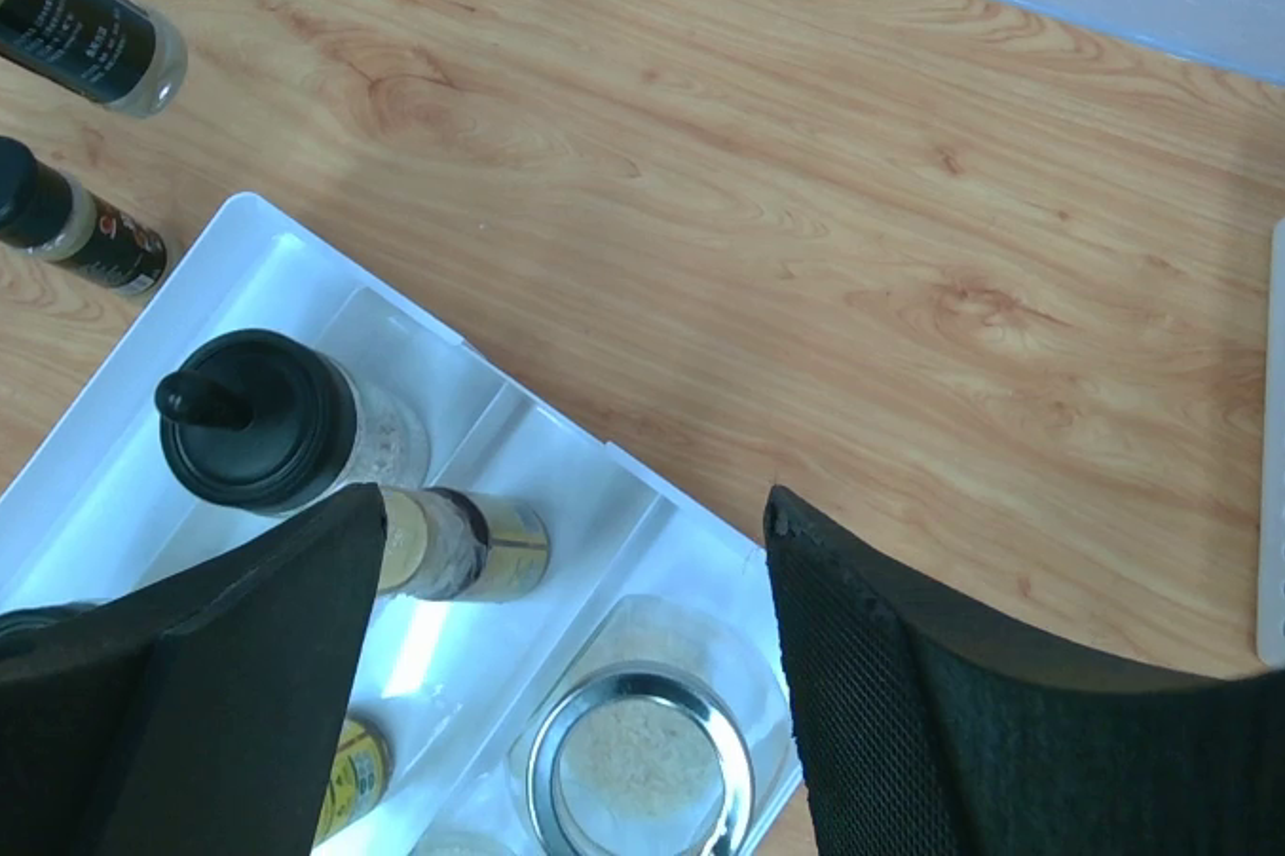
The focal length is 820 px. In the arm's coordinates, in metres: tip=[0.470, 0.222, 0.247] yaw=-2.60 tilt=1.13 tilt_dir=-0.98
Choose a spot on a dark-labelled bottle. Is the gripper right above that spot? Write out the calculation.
Dark-labelled bottle: at (59, 25)
Spot straight below the gripper: (635, 566)
Error right in the image ~ -0.158 m
Error up in the image ~ 0.147 m
Image right, in the arm's axes = (cos(yaw), sin(yaw)) = (cos(-2.60), sin(-2.60)) = (-0.857, -0.516)
Image up, in the arm's axes = (-sin(yaw), cos(yaw)) = (0.516, -0.857)
Move = error right * image right + error up * image up = -0.158 * (-0.857, -0.516) + 0.147 * (0.516, -0.857) = (0.211, -0.044) m
Target = tip + move = (0.470, 0.222) + (0.211, -0.044) = (0.681, 0.178) m
Length of the move = sqrt(0.211**2 + (-0.044)**2) = 0.216 m
Lined up (within 0.02 m)? 0.216 >= 0.02, so no
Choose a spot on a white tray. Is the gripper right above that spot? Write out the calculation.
White tray: at (93, 528)
Spot straight below the gripper: (635, 566)
Error right in the image ~ -0.261 m
Error up in the image ~ 0.018 m
Image right, in the arm's axes = (cos(yaw), sin(yaw)) = (cos(-2.60), sin(-2.60)) = (-0.857, -0.516)
Image up, in the arm's axes = (-sin(yaw), cos(yaw)) = (0.516, -0.857)
Move = error right * image right + error up * image up = -0.261 * (-0.857, -0.516) + 0.018 * (0.516, -0.857) = (0.233, 0.119) m
Target = tip + move = (0.470, 0.222) + (0.233, 0.119) = (0.703, 0.341) m
Length of the move = sqrt(0.233**2 + 0.119**2) = 0.262 m
Lined up (within 0.02 m)? 0.262 >= 0.02, so no
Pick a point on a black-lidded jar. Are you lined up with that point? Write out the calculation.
Black-lidded jar: at (16, 202)
Spot straight below the gripper: (635, 566)
Error right in the image ~ -0.232 m
Error up in the image ~ 0.132 m
Image right, in the arm's axes = (cos(yaw), sin(yaw)) = (cos(-2.60), sin(-2.60)) = (-0.857, -0.516)
Image up, in the arm's axes = (-sin(yaw), cos(yaw)) = (0.516, -0.857)
Move = error right * image right + error up * image up = -0.232 * (-0.857, -0.516) + 0.132 * (0.516, -0.857) = (0.267, 0.007) m
Target = tip + move = (0.470, 0.222) + (0.267, 0.007) = (0.737, 0.229) m
Length of the move = sqrt(0.267**2 + 0.007**2) = 0.267 m
Lined up (within 0.02 m)? 0.267 >= 0.02, so no
